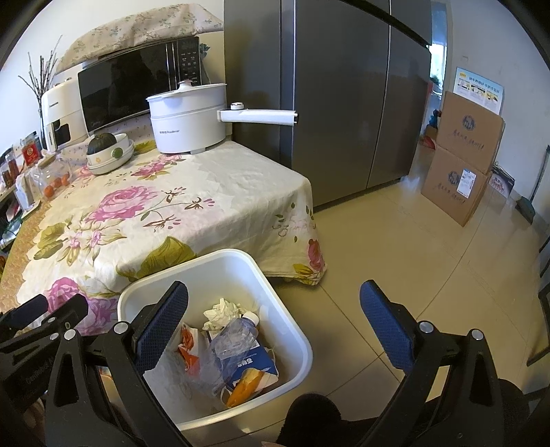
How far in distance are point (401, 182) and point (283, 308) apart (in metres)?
1.122

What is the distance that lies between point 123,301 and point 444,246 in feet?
3.372

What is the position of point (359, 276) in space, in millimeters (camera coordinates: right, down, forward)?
(254, 157, 587)

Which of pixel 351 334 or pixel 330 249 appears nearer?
pixel 351 334

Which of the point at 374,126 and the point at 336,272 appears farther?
the point at 374,126

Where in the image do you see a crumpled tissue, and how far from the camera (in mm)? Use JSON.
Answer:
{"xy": [222, 311], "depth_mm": 360}

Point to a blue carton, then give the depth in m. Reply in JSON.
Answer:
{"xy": [256, 361], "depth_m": 0.305}

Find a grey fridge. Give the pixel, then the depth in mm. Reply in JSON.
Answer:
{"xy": [344, 103], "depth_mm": 554}

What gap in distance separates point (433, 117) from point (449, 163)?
4.518 feet

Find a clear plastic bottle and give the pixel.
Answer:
[234, 339]

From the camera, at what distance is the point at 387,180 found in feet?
3.100

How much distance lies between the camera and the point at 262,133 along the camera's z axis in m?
0.700

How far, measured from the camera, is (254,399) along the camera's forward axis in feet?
0.533

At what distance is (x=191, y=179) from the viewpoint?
0.404 m

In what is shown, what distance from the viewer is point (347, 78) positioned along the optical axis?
502 mm

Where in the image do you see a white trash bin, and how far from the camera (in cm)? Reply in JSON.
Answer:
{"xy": [296, 330], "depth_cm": 22.5}

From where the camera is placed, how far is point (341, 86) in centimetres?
51.1

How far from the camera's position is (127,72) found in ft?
1.398

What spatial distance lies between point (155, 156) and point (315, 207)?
609mm

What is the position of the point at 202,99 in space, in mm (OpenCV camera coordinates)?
(-180, -308, 437)

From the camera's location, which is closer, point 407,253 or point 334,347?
point 334,347

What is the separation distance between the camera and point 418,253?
2.119 ft
